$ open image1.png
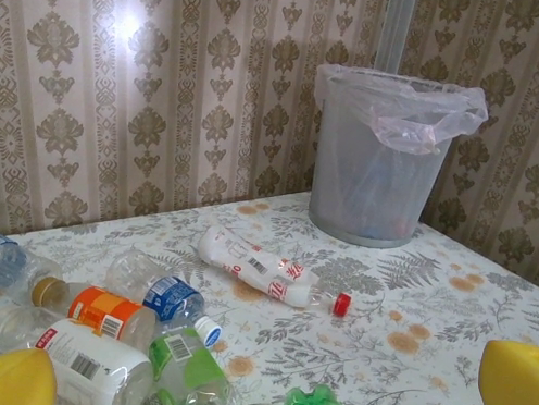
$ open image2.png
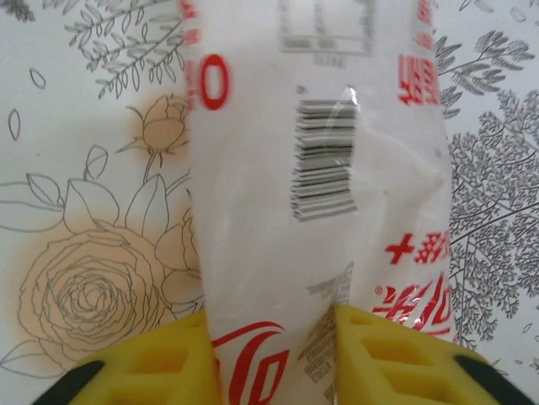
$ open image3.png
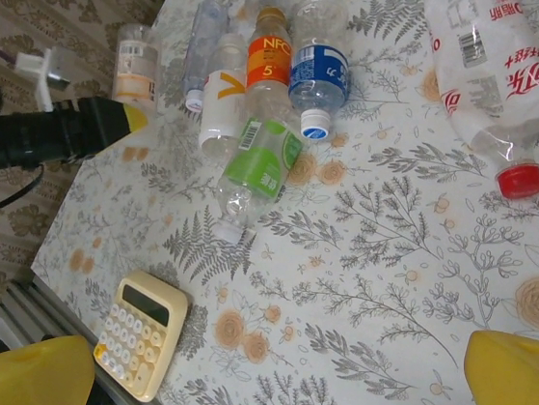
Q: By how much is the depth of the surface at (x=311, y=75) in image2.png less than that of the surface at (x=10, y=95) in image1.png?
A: 0.510m.
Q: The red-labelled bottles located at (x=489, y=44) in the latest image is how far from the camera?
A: About 0.325m.
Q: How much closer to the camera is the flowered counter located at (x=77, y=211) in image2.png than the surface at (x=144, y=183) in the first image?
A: 0.671m.
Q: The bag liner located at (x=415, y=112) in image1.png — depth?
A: About 0.653m.
